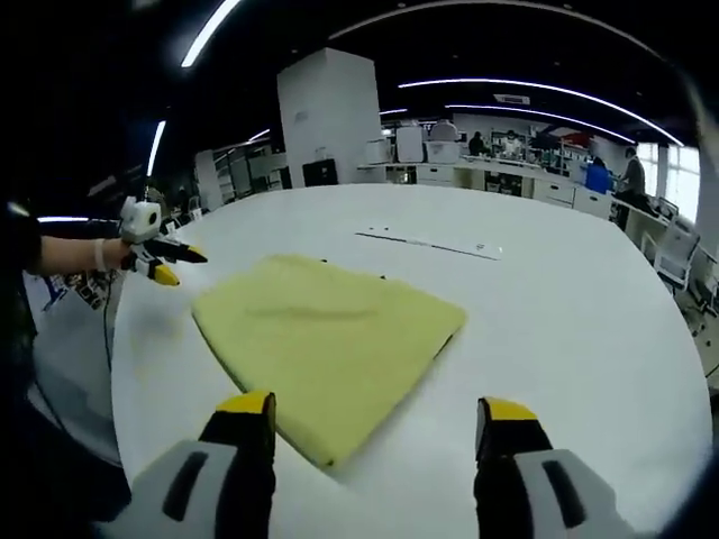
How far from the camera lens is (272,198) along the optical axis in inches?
47.24

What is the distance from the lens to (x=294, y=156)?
2.714 metres

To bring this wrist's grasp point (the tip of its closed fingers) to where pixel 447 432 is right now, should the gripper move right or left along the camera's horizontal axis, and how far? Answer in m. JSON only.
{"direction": "right", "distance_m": 0.043}

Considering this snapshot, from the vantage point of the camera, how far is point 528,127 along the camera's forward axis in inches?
150.82

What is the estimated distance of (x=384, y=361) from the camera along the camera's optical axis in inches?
7.94

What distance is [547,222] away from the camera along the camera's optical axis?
49.7 cm

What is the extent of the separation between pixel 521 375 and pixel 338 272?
0.275 metres

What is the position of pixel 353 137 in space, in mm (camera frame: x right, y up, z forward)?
(-241, 1894, 2579)

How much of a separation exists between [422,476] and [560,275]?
1.128ft

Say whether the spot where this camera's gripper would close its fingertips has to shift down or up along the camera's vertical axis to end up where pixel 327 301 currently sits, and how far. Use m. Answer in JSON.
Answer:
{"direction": "up", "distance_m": 0.036}

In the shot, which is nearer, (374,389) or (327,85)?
(374,389)

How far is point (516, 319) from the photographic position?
228mm

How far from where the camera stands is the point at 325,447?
0.140 m

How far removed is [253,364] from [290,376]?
0.049 m

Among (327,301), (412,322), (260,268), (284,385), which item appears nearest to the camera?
(284,385)

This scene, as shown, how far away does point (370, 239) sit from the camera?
460mm

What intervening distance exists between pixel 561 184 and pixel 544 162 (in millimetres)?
3644

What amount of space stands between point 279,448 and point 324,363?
0.091m

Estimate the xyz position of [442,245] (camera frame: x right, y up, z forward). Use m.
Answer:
(0.125, 0.073, 0.407)

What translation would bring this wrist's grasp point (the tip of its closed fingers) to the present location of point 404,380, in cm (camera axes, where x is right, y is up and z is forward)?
(1.5, -2.0, 5.2)

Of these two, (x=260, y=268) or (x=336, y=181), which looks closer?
(x=260, y=268)

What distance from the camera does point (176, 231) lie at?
106.4 cm

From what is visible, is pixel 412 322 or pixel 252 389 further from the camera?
pixel 412 322

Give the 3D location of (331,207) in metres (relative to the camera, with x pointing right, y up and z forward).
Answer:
(-0.134, 0.264, 0.750)

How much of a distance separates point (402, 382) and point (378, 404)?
28 millimetres

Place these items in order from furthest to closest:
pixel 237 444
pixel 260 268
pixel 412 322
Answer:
pixel 260 268
pixel 412 322
pixel 237 444

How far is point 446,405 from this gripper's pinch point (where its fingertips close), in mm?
69
